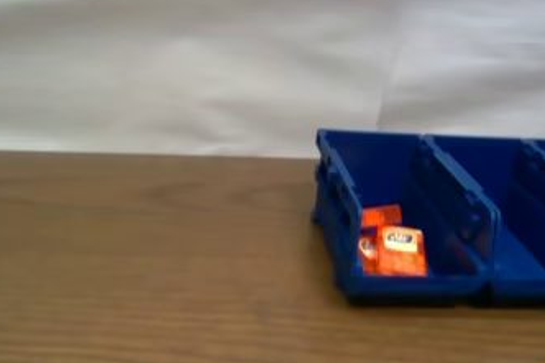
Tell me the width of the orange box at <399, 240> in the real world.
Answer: 1.4 in.
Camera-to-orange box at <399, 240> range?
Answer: 16.3 in.
